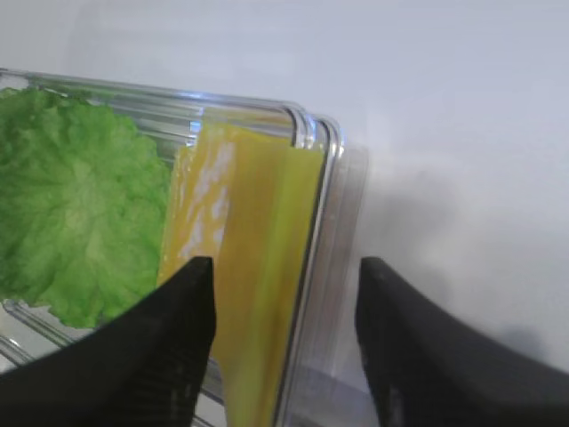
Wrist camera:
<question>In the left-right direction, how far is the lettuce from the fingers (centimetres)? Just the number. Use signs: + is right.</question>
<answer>-10.7</answer>
